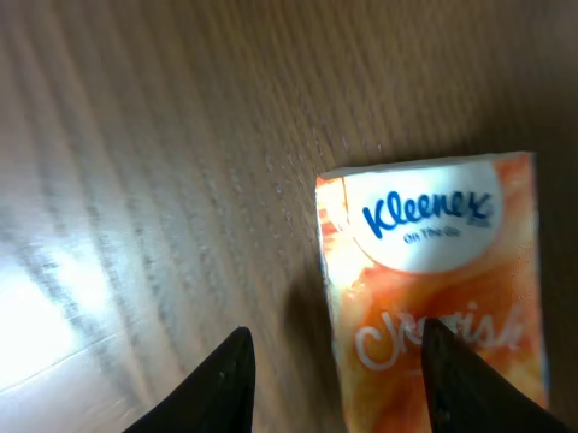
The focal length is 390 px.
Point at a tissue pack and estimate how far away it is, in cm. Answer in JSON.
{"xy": [436, 277], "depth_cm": 9.0}
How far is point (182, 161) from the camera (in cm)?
10.9
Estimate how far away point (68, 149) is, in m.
0.10
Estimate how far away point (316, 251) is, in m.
0.12
